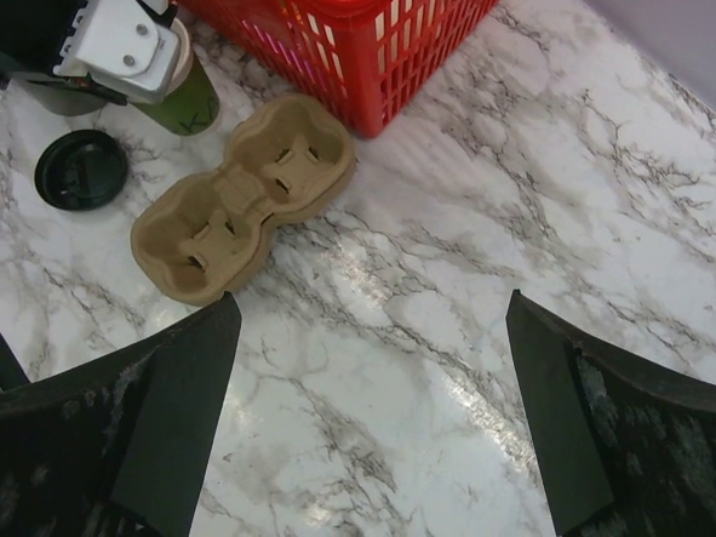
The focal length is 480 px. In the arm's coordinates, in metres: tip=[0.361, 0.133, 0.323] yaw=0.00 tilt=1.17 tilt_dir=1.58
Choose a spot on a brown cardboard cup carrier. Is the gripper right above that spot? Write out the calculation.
Brown cardboard cup carrier: pixel (202, 239)
Going straight down, the gripper lands at: (391, 368)
Offset right in the image: about -0.179 m
Offset up in the image: about 0.121 m
Image right, in the arm's axes = (cos(yaw), sin(yaw)) = (cos(0.00), sin(0.00)) = (1.000, 0.000)
Image up, in the arm's axes = (-sin(yaw), cos(yaw)) = (0.000, 1.000)
Move = offset right * image right + offset up * image up = -0.179 * (1.000, 0.000) + 0.121 * (0.000, 1.000) = (-0.179, 0.121) m
Goal = tip + move = (0.361, 0.133) + (-0.179, 0.121) = (0.182, 0.254) m
Length of the move = sqrt((-0.179)^2 + 0.121^2) = 0.216 m
Lined up (within 0.02 m)? 0.216 >= 0.02, so no
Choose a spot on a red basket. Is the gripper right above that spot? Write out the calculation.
Red basket: pixel (359, 46)
Going straight down, the gripper lands at: (391, 368)
Offset right in the image: about -0.015 m
Offset up in the image: about 0.201 m
Image right, in the arm's axes = (cos(yaw), sin(yaw)) = (cos(0.00), sin(0.00)) = (1.000, 0.000)
Image up, in the arm's axes = (-sin(yaw), cos(yaw)) = (0.000, 1.000)
Move = offset right * image right + offset up * image up = -0.015 * (1.000, 0.000) + 0.201 * (0.000, 1.000) = (-0.015, 0.201) m
Goal = tip + move = (0.361, 0.133) + (-0.015, 0.201) = (0.346, 0.334) m
Length of the move = sqrt((-0.015)^2 + 0.201^2) = 0.202 m
Lined up (within 0.02 m)? 0.202 >= 0.02, so no
